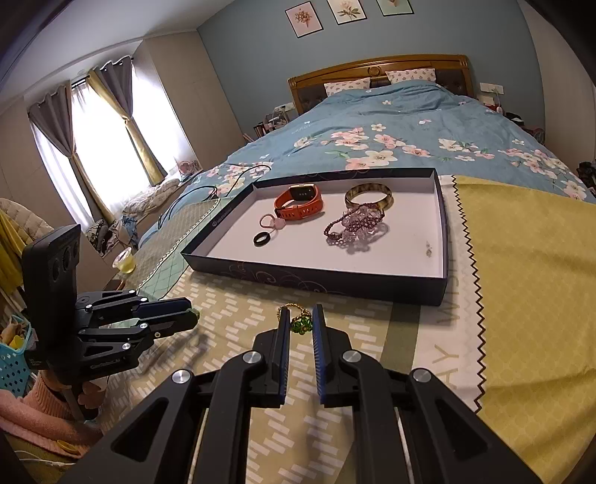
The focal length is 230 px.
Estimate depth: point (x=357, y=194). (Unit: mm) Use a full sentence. Point (x=357, y=194) is at a depth of 301 millimetres.
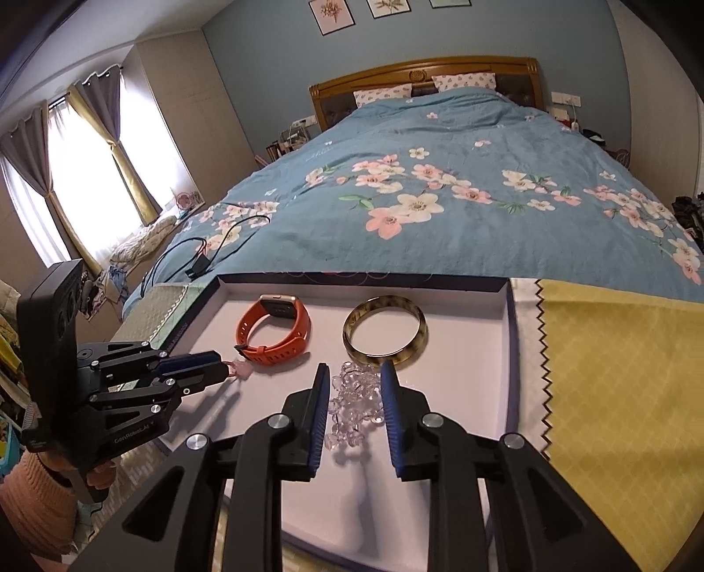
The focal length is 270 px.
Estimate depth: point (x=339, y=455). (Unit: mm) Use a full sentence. Point (x=339, y=455) is at a depth of 146 millimetres.
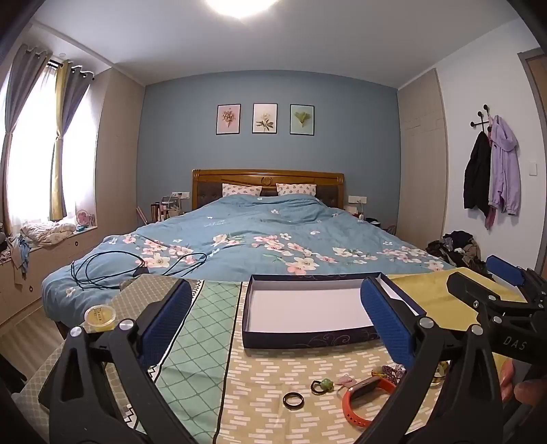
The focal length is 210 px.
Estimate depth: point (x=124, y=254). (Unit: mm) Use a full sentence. Point (x=124, y=254) is at a depth of 717 millimetres.
